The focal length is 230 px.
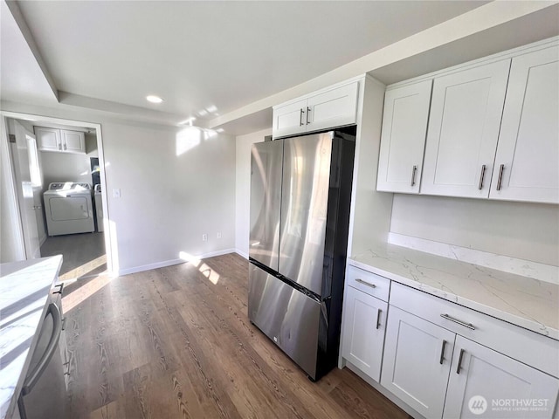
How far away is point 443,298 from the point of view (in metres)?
1.22

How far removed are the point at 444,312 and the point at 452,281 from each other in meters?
0.21

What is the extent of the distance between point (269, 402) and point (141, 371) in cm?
101

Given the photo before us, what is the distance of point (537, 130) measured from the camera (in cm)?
119

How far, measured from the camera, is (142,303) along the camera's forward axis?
104 inches

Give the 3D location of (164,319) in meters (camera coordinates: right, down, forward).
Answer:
(-1.19, 1.13, 2.37)

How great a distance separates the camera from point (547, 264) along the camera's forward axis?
1.37 m

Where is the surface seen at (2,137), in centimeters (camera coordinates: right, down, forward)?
(-298, -77, 246)

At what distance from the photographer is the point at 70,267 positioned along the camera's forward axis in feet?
11.4

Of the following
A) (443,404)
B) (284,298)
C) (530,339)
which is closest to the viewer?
(530,339)

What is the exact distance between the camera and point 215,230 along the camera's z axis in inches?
163

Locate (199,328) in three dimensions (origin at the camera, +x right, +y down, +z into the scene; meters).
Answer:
(-0.78, 1.16, 2.23)

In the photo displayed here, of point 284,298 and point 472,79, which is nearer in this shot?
point 472,79

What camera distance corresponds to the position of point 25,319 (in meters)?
0.91

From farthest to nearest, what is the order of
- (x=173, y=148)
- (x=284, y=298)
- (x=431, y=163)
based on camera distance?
(x=173, y=148), (x=284, y=298), (x=431, y=163)

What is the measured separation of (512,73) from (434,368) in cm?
168

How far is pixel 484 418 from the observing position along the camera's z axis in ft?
3.69

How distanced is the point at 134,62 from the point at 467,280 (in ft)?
9.02

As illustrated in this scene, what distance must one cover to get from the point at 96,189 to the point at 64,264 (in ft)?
8.01

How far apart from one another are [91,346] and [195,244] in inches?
81.5

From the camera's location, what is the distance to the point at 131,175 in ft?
10.5

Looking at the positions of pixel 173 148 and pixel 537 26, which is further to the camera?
pixel 173 148

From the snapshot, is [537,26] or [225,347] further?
[225,347]
